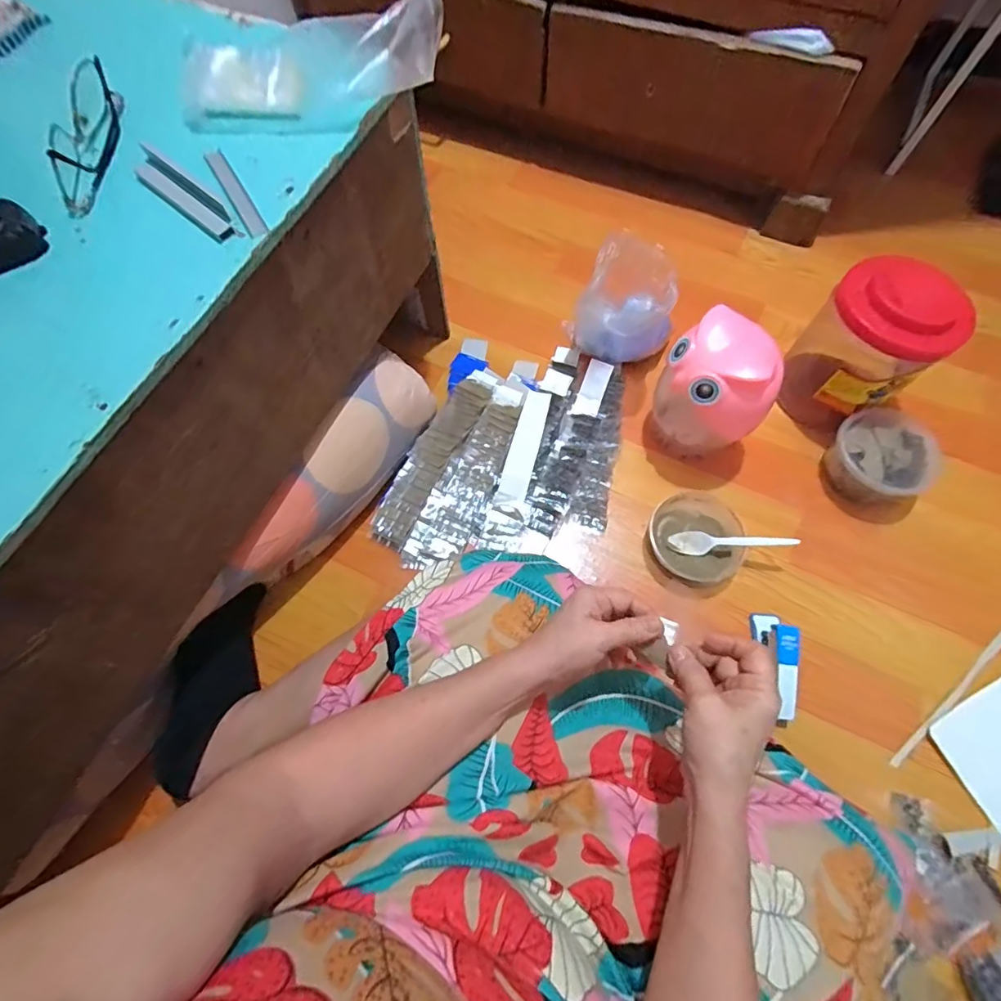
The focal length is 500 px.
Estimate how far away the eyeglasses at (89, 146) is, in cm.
38.7
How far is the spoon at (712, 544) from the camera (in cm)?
61.1
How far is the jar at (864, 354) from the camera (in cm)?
64.2
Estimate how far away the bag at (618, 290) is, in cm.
66.4
